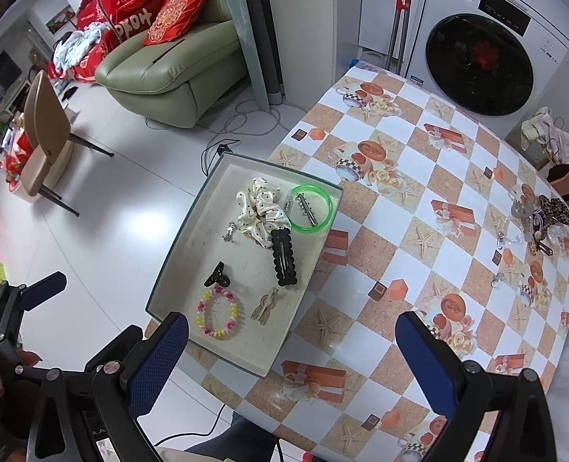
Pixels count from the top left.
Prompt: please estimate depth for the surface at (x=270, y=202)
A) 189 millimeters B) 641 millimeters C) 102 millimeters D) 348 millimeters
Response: D

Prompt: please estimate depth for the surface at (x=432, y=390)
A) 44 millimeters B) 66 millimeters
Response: B

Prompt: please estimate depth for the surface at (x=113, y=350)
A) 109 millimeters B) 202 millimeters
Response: A

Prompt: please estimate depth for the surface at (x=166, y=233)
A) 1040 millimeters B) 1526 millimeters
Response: A

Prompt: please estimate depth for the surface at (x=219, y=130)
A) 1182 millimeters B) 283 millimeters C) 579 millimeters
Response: A

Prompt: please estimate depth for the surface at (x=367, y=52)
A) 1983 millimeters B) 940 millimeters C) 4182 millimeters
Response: B

